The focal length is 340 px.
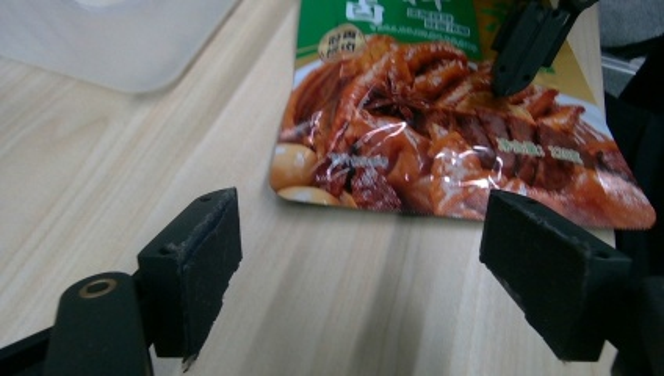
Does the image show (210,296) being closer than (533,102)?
Yes

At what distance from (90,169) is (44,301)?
56 millimetres

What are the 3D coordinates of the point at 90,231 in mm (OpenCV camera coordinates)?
(-97, 17, 135)

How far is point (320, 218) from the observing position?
14.3 cm

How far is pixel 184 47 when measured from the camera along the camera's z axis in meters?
0.182

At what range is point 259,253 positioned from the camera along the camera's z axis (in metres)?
0.135

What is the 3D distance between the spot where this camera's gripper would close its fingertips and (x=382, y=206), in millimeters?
29

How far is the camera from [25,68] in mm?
174

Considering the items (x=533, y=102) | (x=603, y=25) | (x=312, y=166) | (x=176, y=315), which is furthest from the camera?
(x=603, y=25)

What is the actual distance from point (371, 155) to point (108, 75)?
13.8cm

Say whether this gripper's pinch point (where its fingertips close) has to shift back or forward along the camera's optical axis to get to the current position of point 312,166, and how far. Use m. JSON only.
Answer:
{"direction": "forward", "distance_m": 0.031}

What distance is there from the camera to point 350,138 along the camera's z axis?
150 millimetres

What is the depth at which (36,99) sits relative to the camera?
165 mm

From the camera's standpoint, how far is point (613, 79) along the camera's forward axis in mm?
1131

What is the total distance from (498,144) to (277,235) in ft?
0.352

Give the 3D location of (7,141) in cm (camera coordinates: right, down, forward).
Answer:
(-14.7, -2.1, 15.2)

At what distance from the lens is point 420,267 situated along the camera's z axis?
136mm

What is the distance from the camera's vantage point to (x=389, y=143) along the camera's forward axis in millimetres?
150

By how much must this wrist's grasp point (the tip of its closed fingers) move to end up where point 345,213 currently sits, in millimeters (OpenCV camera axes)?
(-4, 3, 31)

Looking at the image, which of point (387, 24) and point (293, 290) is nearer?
point (293, 290)

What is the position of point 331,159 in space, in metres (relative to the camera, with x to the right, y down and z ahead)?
(0.000, -0.013, 0.146)

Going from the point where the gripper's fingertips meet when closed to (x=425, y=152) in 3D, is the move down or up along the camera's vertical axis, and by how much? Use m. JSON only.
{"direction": "up", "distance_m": 0.023}

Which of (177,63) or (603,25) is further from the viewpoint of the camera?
(603,25)

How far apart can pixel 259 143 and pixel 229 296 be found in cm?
7.0

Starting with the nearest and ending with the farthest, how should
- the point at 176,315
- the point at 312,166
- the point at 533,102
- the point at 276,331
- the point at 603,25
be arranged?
the point at 176,315 → the point at 276,331 → the point at 312,166 → the point at 533,102 → the point at 603,25

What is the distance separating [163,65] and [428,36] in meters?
0.141

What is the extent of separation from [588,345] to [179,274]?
77 mm
